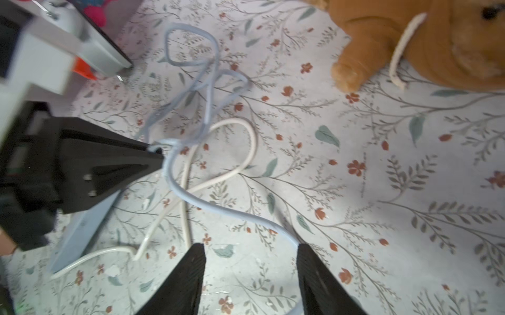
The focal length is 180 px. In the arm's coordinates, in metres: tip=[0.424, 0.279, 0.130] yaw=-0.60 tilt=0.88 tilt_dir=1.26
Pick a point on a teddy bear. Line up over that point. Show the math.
Teddy bear: at (455, 48)
Going straight down, the gripper lands at: (285, 240)
Error right in the picture ≈ 0.156 m
Error up in the picture ≈ 0.139 m
Picture right, in the arm's axes = (cos(yaw), sin(yaw)) = (cos(-0.60), sin(-0.60)) = (0.825, -0.565)
Picture up, in the arm's axes = (-sin(yaw), cos(yaw)) = (0.565, 0.825)
Move = error right × picture right + error up × picture up = 0.156 × (0.825, -0.565) + 0.139 × (0.565, 0.825) = (0.207, 0.027) m
Target = tip + move = (0.424, 0.279) + (0.207, 0.027) = (0.631, 0.306) m
Distance to move = √(0.207² + 0.027²) = 0.209 m
Lined up before the move (within 0.02 m)? 0.209 ≥ 0.02, so no
